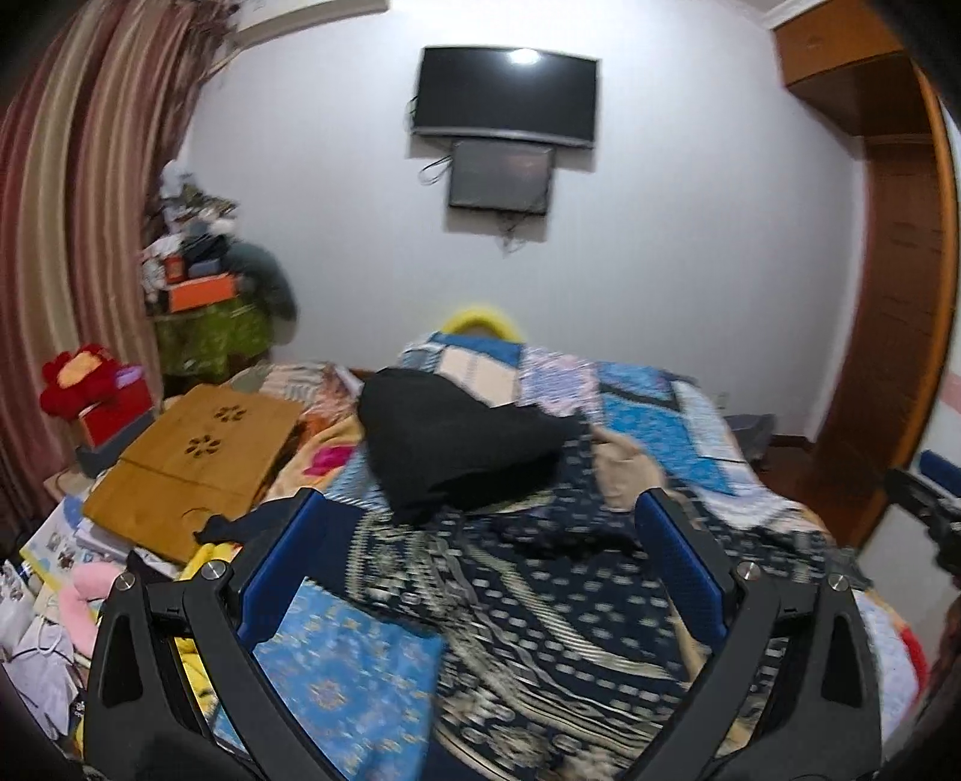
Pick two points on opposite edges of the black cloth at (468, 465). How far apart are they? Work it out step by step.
Actual size ≈ 24.2 cm
Endpoints: (365, 432), (540, 488)
Apparent size = √((540 - 365)² + (488 - 432)²) = 184 px
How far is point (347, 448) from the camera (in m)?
0.57
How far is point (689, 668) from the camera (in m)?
0.21
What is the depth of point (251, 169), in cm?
126.0
